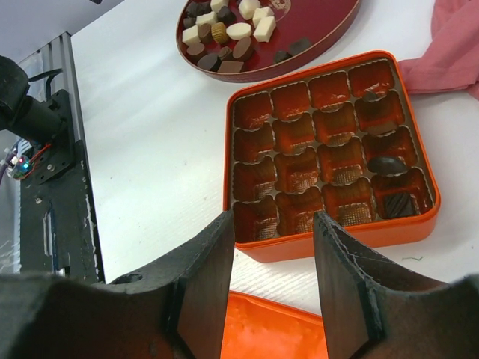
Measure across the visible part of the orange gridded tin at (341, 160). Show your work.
Real size: about 18.4 cm
Edges: (223, 194), (421, 138)
Apparent size = sqrt((421 - 223)^2 + (194 - 138)^2) = 206 px
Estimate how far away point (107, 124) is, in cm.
51.6
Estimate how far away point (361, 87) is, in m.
0.345
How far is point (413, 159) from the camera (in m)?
0.282
